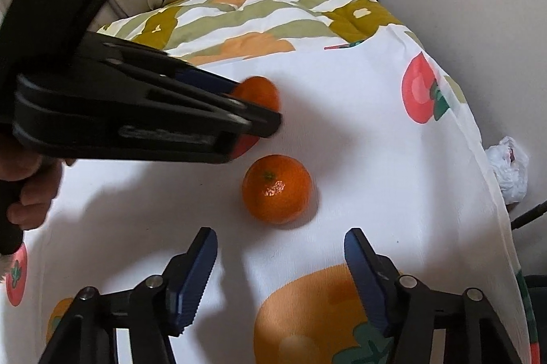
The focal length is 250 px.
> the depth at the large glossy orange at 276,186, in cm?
11.8
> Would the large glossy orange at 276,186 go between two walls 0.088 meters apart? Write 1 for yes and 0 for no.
1
